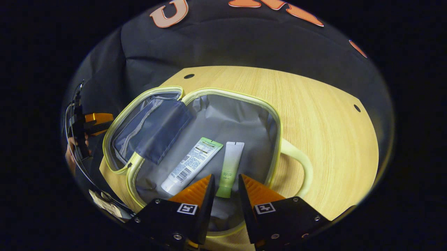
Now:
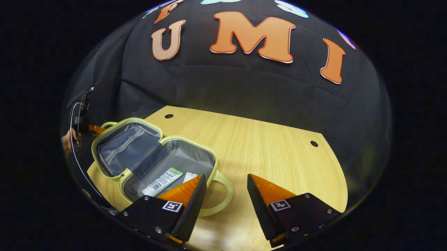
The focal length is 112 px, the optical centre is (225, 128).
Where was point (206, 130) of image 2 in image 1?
[243, 84]
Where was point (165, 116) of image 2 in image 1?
[185, 77]
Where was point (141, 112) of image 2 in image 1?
[155, 81]
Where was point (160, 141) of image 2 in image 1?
[181, 99]
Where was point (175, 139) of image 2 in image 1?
[204, 93]
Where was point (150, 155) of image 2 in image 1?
[168, 123]
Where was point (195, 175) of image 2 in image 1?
[242, 143]
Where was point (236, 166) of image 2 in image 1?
[294, 126]
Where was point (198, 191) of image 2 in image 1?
on the gripper
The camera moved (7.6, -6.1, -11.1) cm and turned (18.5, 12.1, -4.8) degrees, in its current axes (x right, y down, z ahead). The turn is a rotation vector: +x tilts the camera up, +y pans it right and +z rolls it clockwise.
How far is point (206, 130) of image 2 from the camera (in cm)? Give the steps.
Match in image 1: (243, 84)
Lens distortion: too large to triangulate
Estimated depth ≈ 52.9 cm
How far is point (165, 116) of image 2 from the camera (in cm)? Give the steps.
Match in image 1: (185, 77)
Lens distortion: too large to triangulate
Estimated depth ≈ 62.1 cm
